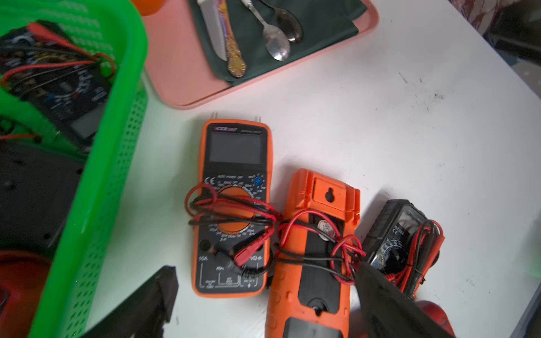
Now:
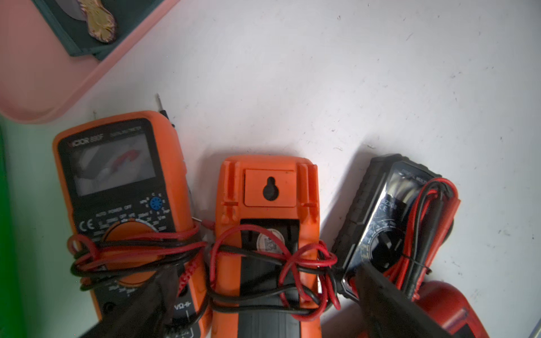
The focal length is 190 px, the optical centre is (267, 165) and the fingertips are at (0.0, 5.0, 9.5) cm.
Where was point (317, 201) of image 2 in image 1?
[358, 211]
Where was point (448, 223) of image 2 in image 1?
[436, 251]
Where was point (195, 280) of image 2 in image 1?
[268, 242]
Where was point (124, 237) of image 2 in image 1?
[232, 196]
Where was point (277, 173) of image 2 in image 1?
[335, 186]
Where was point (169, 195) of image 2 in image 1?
[267, 178]
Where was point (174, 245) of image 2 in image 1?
[263, 211]
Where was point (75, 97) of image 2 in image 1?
[206, 101]
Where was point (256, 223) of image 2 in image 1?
[320, 212]
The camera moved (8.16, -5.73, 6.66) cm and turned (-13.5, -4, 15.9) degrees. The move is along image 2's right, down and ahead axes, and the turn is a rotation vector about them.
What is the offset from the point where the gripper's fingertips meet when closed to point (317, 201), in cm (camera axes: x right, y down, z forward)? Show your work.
In image 1: (358, 211)
Lens distortion: small
With the camera's turn undone = (358, 211) rotated by (13.5, 4, -15.9) degrees = (377, 138)
Disparity in y = 138 − 201 = -63 px
Pixels from centre = 138 − 165 = -27 px
Depth = (focal length × move down − pixels from centre × move ahead) / disparity = (190 × (-5.73) − (-27) × 6.66) / (-63) = (-1088.7 − (-179.82)) / (-63) = -908.88 / (-63) = 14.4 cm
Right of the camera = (x − centre x) × depth / focal length = (317 − 267) × 14.4 / 190 = 3.8 cm
Down from the camera = (y − centre y) × depth / focal length = (201 − 165) × 14.4 / 190 = 2.7 cm
Offset = (right, down, depth) − fingertips = (3.8, 2.7, 14.4) − (0.0, 5.0, 9.5) = (3.8, -2.3, 4.9) cm
Would closing now pinch that exact spot? no
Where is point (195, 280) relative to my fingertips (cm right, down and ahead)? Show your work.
In image 1: (268, 242)
Lens distortion: small
With the camera's turn undone = (268, 242) rotated by (13.5, 4, -15.9) degrees = (295, 190)
Disparity in x = 295 − 195 = 100 px
Pixels from centre = 295 − 267 = 28 px
Depth = (focal length × move right − pixels from centre × move ahead) / disparity = (190 × 8.16 − 28 × 6.66) / 100 = (1550.4 − 186.48) / 100 = 1363.92 / 100 = 13.6 cm
Right of the camera ≈ -5.1 cm
Down from the camera ≈ 7.7 cm
Offset = (right, down, depth) − fingertips = (-5.1, 7.7, 13.6) − (0.0, 5.0, 9.5) = (-5.1, 2.7, 4.1) cm
Would closing now pinch that exact spot? no
